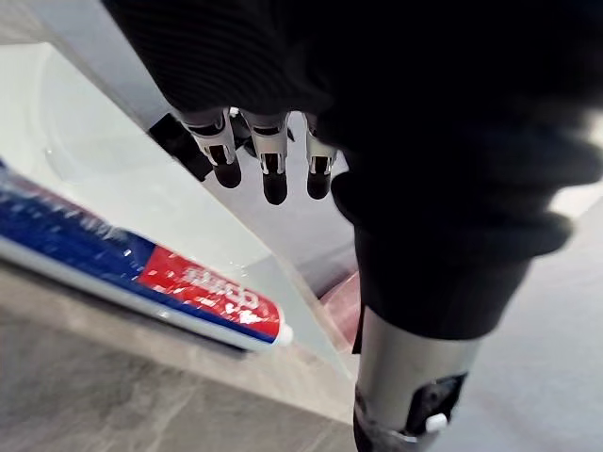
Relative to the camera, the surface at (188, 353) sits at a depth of 12.2 cm.
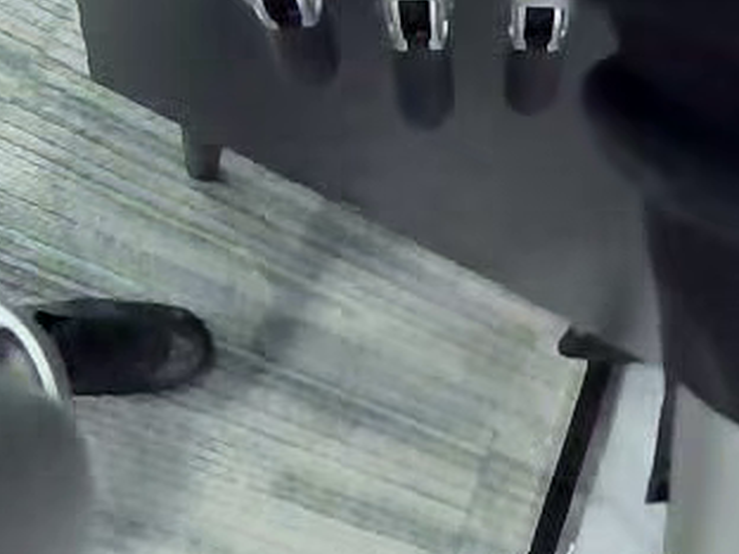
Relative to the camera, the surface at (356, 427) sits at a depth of 65.6 cm.
